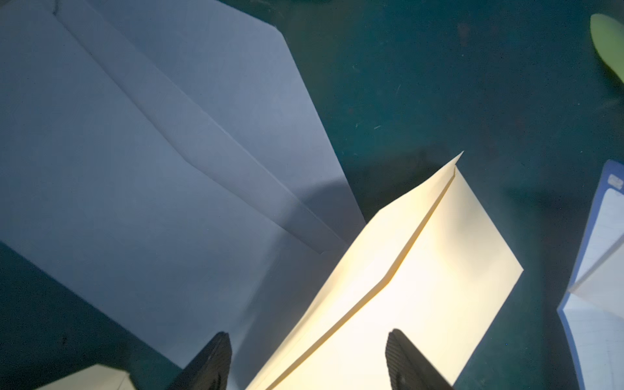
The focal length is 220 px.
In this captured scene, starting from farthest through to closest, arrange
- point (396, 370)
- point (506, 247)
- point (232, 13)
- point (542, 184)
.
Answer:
1. point (542, 184)
2. point (506, 247)
3. point (232, 13)
4. point (396, 370)

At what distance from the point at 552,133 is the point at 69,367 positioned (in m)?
0.399

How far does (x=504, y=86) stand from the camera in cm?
20.4

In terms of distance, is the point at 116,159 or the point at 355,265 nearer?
the point at 116,159

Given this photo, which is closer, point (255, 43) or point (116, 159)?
point (116, 159)

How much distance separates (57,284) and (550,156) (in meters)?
0.381

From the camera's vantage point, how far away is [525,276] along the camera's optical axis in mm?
191

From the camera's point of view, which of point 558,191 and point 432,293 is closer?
point 432,293

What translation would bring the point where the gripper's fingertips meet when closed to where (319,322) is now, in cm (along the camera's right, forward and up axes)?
(0.7, 4.0, -1.6)

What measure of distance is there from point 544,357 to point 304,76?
0.969ft

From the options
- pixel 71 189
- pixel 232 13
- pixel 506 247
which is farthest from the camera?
pixel 506 247

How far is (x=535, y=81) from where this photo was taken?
0.710 feet

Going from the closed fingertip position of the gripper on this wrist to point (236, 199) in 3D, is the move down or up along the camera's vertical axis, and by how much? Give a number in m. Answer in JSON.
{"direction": "up", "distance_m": 0.056}

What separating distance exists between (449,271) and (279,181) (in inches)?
5.67

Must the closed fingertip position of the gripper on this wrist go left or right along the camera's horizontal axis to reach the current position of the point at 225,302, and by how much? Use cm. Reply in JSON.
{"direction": "left", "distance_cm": 4.6}

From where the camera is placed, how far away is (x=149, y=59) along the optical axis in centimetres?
12.0

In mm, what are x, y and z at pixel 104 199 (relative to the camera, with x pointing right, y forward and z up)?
(-103, 110, 5)

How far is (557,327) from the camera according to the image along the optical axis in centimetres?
19.6

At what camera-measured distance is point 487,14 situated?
205 mm

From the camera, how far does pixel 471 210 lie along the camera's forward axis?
0.583ft

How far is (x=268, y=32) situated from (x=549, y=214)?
28.5 cm

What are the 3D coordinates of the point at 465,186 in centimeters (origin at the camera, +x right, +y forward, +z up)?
(12.8, 17.8, 1.7)

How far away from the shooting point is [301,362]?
0.131m

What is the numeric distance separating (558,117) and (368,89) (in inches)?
8.57

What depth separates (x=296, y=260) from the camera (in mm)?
133

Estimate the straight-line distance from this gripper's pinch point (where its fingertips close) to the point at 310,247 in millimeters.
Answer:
50

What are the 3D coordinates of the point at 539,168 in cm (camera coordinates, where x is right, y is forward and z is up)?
(22.1, 20.8, 3.7)
